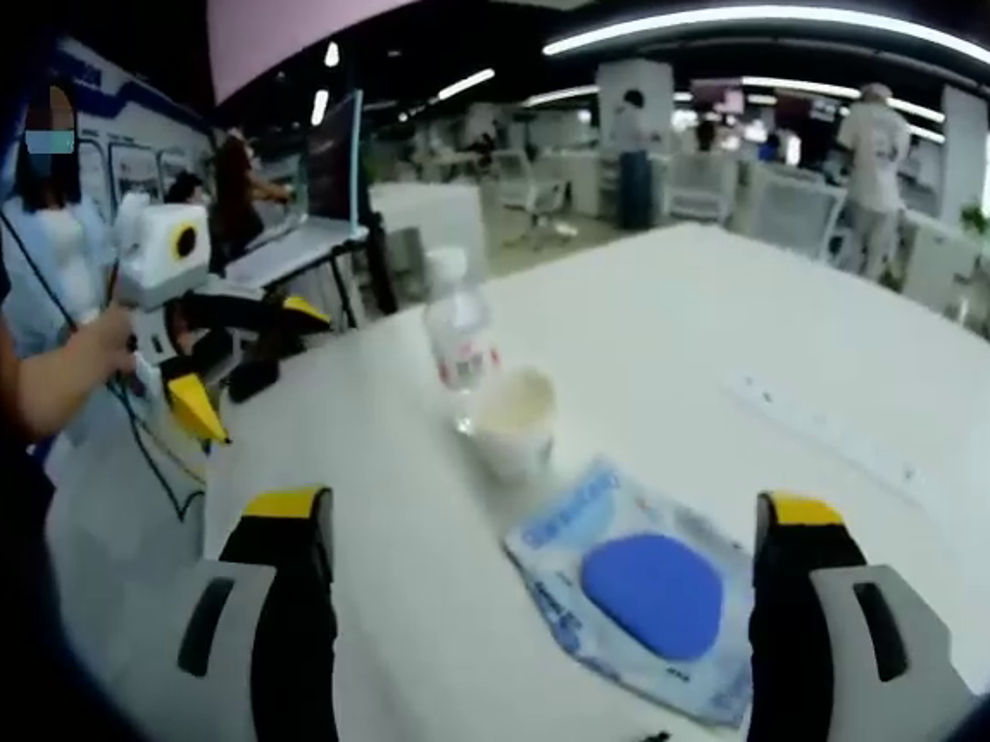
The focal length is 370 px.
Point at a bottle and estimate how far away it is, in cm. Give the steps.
Location: (456, 318)
Edge pixels: (432, 344), (490, 333)
Apparent size = sqrt((490 - 432)^2 + (344 - 333)^2) = 59 px
Actual size ≈ 4.8 cm
Depth = focal length * actual size / apparent size = 370 * 4.8 / 59 = 30.1 cm
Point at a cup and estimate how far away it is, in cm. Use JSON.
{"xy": [513, 413], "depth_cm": 28.9}
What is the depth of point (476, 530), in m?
0.254
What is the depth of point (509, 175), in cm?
302.8
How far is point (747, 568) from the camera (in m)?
0.182
